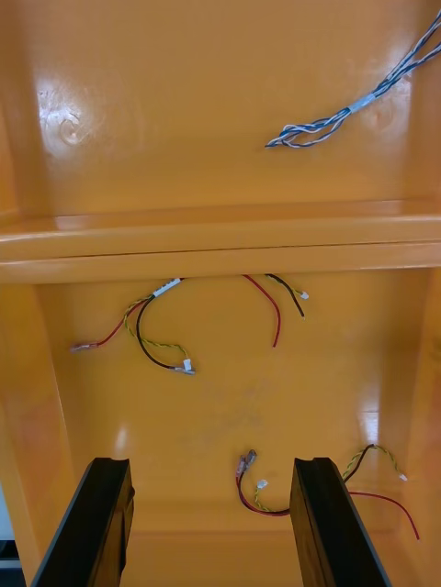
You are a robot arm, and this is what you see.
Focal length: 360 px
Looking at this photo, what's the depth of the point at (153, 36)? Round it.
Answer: Approximately 0.23 m.
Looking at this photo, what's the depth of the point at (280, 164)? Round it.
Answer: Approximately 0.25 m.
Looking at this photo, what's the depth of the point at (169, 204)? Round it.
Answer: Approximately 0.26 m.
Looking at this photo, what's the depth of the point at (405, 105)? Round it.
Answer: Approximately 0.24 m.
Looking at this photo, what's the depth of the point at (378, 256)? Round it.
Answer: Approximately 0.20 m.
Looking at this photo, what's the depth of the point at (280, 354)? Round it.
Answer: Approximately 0.29 m.
